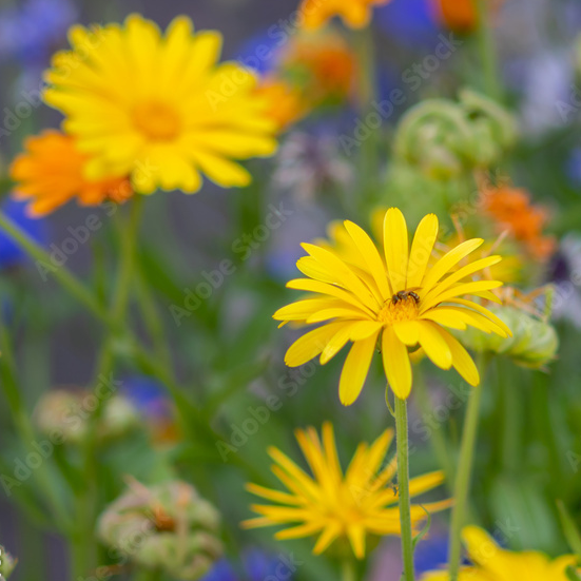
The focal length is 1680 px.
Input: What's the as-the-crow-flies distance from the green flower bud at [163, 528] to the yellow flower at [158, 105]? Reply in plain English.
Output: Around 11.8cm, point to point.
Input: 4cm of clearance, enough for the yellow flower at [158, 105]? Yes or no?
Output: no
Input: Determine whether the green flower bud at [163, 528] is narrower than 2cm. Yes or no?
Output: no
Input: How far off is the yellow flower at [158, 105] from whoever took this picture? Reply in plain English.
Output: Maybe 46.3cm.
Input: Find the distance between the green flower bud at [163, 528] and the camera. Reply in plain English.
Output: Roughly 42.0cm from the viewpoint.
